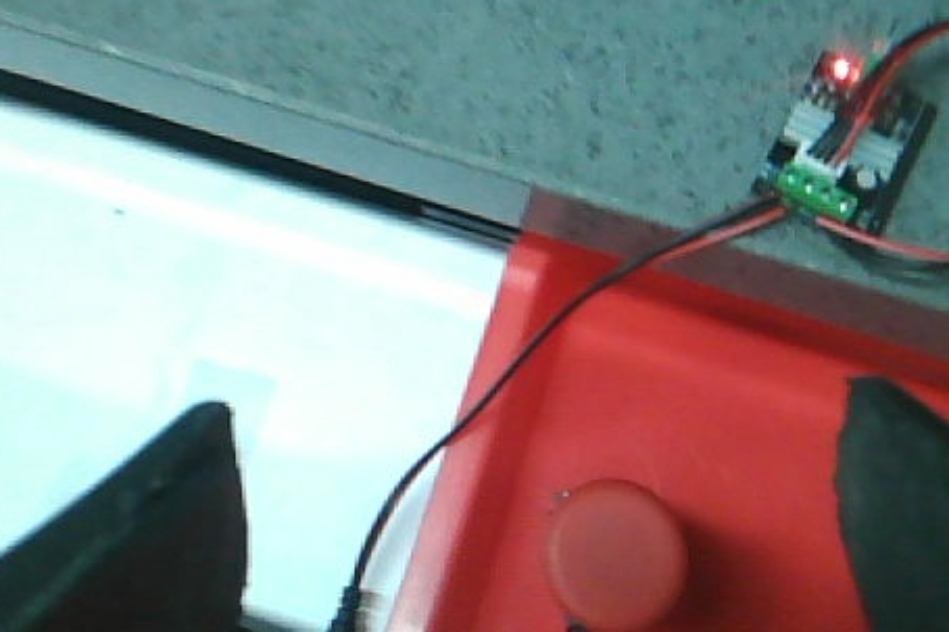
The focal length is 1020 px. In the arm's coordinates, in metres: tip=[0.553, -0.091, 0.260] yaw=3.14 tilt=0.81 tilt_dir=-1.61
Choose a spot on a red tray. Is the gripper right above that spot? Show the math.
Red tray: at (683, 389)
Going straight down, the gripper lands at: (532, 609)
Error right in the image ≈ 0.053 m
Error up in the image ≈ 0.068 m
Image right, in the arm's axes = (cos(yaw), sin(yaw)) = (cos(3.14), sin(3.14)) = (-1.000, 0.002)
Image up, in the arm's axes = (-sin(yaw), cos(yaw)) = (-0.002, -1.000)
Move = error right · image right + error up · image up = 0.053 · (-1.000, 0.002) + 0.068 · (-0.002, -1.000) = (-0.053, -0.068) m
Target = tip + move = (0.553, -0.091) + (-0.053, -0.068) = (0.500, -0.159) m
Length of the move = √((-0.053)² + (-0.068)²) = 0.086 m
Lined up (within 0.02 m)? 0.086 ≥ 0.02, so no
